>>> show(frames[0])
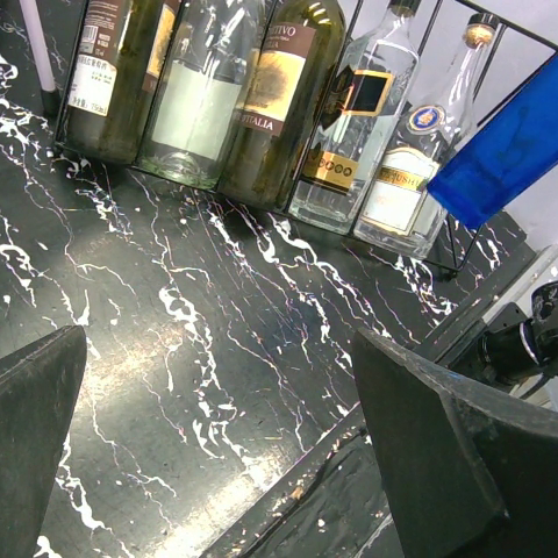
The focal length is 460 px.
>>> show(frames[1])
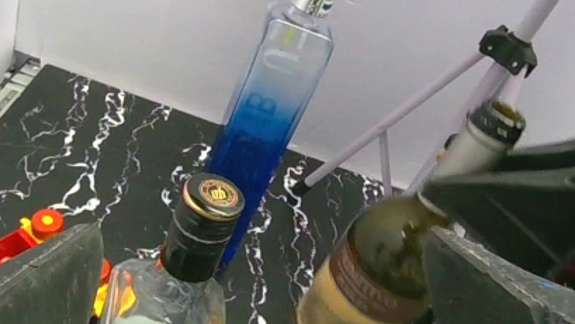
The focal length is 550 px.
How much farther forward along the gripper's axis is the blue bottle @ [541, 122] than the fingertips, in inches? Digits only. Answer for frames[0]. 8.9
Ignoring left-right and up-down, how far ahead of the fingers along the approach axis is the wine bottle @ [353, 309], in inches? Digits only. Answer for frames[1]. 3.0
